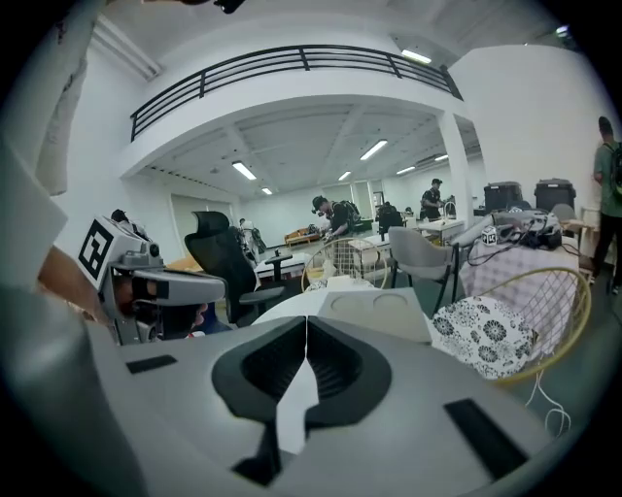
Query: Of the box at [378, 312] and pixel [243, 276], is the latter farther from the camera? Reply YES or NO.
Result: YES
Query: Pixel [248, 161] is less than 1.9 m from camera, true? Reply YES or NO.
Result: NO
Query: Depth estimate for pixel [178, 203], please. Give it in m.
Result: 2.73
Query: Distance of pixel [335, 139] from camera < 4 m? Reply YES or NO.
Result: YES
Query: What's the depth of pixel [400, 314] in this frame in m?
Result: 0.26
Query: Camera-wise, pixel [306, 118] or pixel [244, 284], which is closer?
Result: pixel [244, 284]
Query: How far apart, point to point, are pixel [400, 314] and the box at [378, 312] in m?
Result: 0.05
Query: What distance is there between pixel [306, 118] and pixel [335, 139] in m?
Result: 1.05
